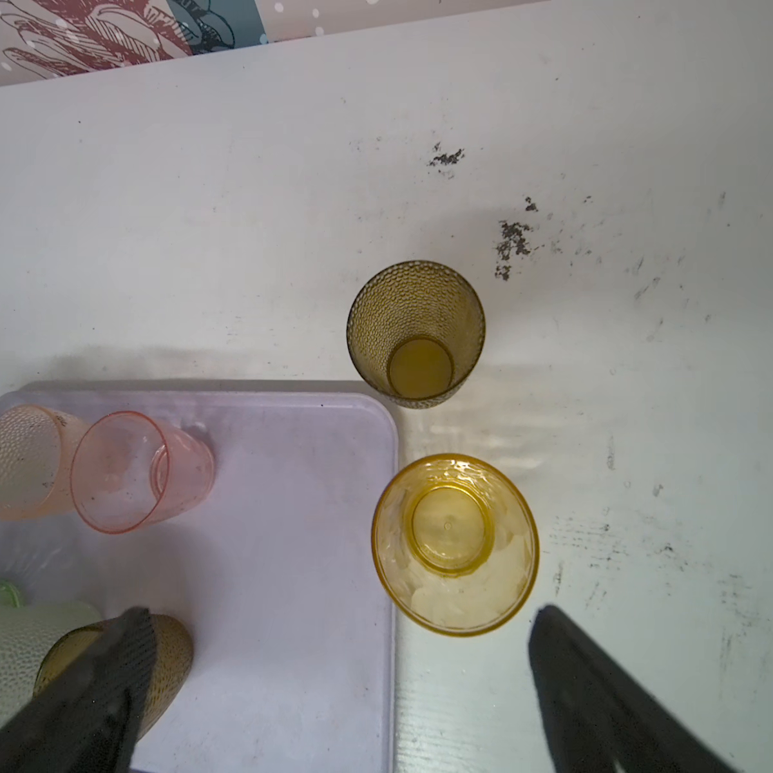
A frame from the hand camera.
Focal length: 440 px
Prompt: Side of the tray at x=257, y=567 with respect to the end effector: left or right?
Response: left

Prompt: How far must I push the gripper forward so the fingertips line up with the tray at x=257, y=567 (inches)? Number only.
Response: 6.7

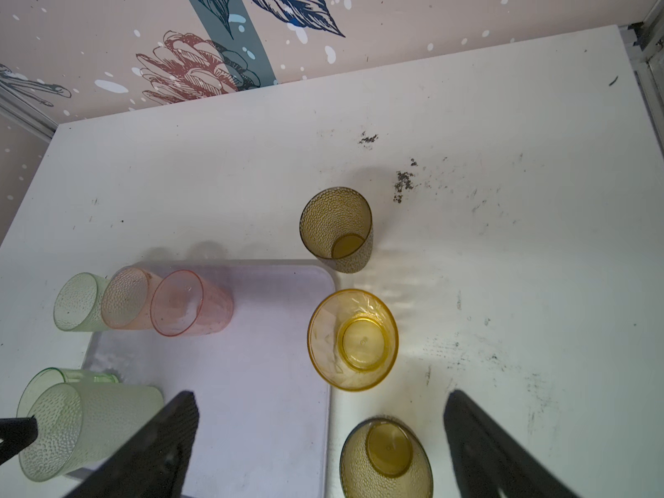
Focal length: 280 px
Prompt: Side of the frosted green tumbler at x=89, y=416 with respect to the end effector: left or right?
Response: left

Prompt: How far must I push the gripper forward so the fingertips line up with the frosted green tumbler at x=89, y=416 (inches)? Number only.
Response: 4.5

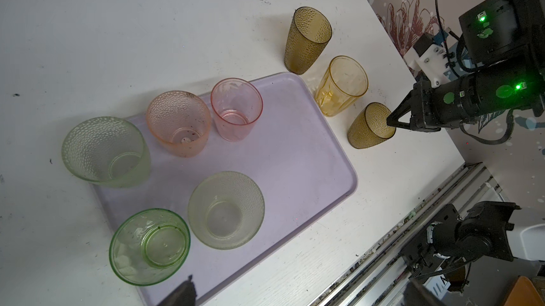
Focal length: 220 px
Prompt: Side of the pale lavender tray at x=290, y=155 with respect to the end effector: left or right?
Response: left

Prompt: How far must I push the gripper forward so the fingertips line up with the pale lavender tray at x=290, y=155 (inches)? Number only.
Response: 12.3

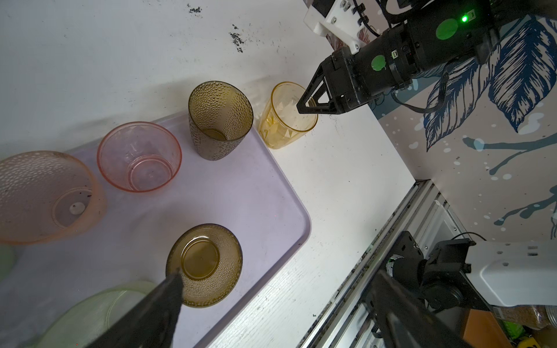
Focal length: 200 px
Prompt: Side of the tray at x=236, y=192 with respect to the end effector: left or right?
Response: left

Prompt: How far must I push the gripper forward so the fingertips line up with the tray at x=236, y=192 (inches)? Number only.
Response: 8.1

